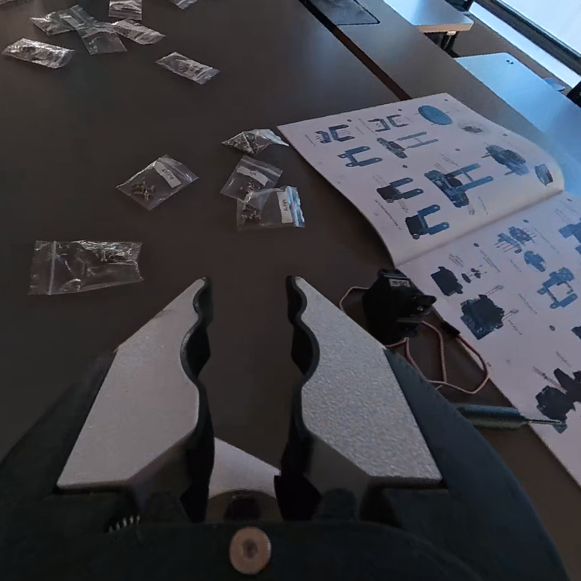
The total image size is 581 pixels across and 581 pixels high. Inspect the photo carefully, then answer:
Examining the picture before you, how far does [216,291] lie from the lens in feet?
0.85

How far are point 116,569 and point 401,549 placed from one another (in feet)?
0.13

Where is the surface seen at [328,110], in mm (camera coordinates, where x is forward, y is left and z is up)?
(432, -40, 211)

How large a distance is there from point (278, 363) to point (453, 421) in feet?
0.56

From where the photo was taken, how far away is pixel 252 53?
461mm

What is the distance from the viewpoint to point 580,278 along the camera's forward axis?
1.222ft

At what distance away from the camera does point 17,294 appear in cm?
21.6

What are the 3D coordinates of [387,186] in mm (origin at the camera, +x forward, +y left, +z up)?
(362, -92, 101)

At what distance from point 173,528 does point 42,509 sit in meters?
0.03

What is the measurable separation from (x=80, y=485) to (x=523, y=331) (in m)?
0.35

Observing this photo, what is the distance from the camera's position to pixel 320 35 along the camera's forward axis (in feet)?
1.76

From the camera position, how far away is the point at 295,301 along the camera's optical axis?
0.13 m

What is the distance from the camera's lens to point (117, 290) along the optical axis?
0.24 meters

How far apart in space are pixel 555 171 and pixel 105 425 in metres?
0.54

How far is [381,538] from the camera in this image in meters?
0.05

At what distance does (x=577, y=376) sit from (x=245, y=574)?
350 millimetres

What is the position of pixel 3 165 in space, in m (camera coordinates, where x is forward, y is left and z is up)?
(0.270, 0.241, 0.103)

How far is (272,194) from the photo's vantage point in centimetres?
31.9
